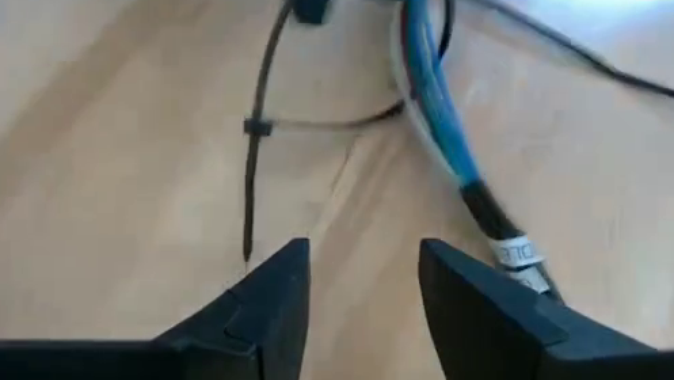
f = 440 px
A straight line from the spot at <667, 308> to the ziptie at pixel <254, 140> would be 0.17 metres long.
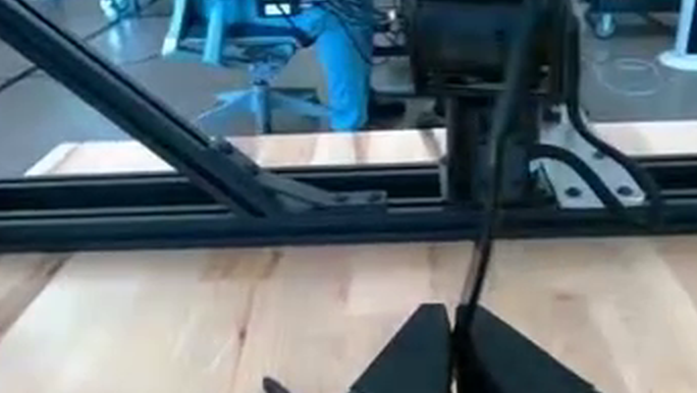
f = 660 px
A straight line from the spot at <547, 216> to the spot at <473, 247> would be 0.05 metres long.
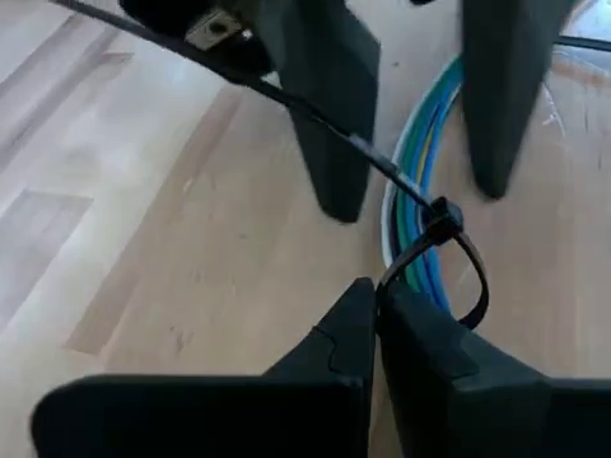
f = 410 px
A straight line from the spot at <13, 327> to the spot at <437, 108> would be 0.17 metres long.
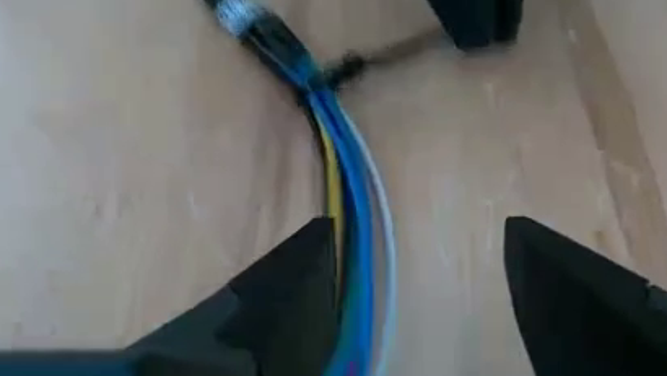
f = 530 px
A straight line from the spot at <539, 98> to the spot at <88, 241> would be 0.14 metres long.
